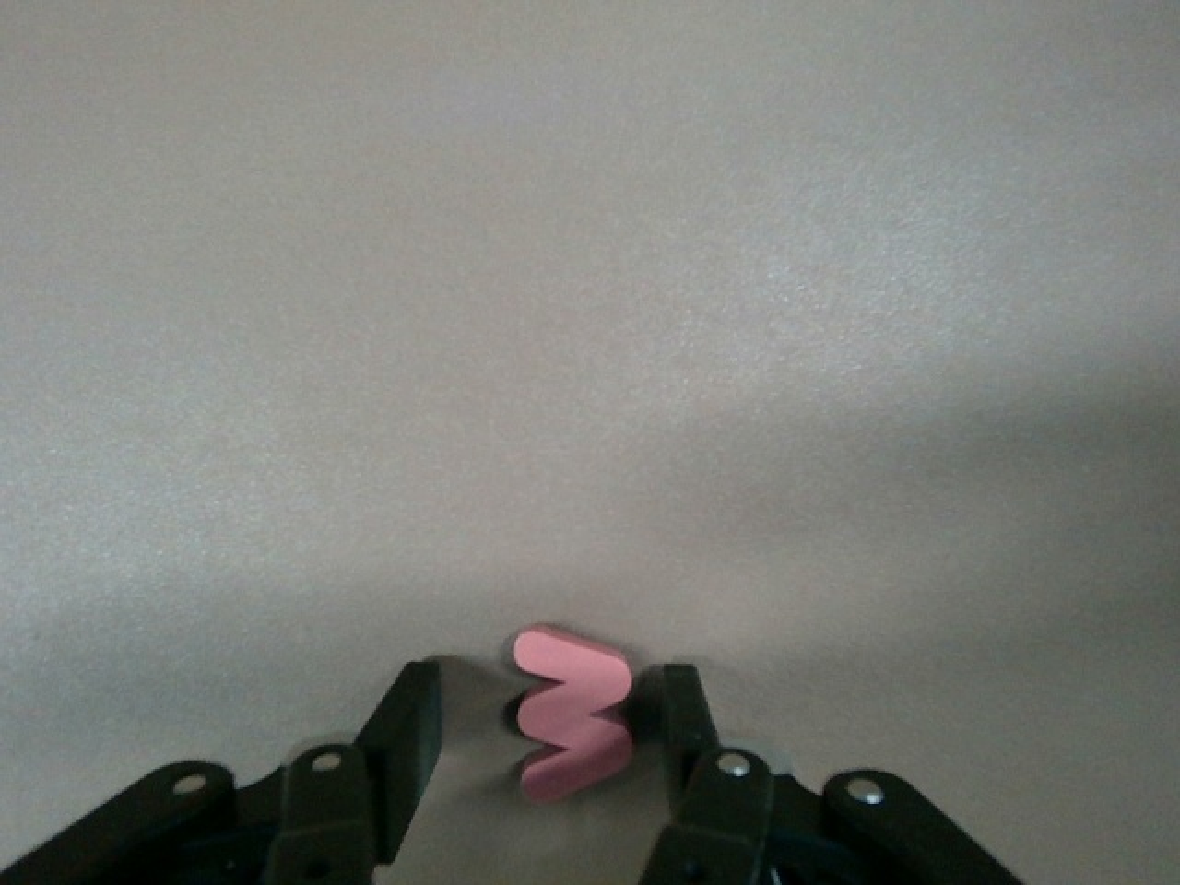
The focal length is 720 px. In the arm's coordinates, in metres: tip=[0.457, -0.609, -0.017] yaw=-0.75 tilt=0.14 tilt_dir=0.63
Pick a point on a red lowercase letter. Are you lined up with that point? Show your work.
Red lowercase letter: at (576, 736)
Where the gripper would land: (550, 720)
Offset right in the picture ≈ 0.006 m
Offset up in the picture ≈ 0.001 m
Picture right, in the arm's axes = (cos(yaw), sin(yaw)) = (cos(-0.75), sin(-0.75)) = (0.732, -0.682)
Picture up, in the arm's axes = (-sin(yaw), cos(yaw)) = (0.682, 0.732)
Move = offset right × picture right + offset up × picture up = 0.006 × (0.732, -0.682) + 0.001 × (0.682, 0.732) = (0.005, -0.003) m
New position = tip + move = (0.457, -0.609) + (0.005, -0.003) = (0.462, -0.612) m
Distance to move = √(0.005² + (-0.003)²) = 0.006 m
Lined up (within 0.02 m)? 0.006 < 0.02, so yes
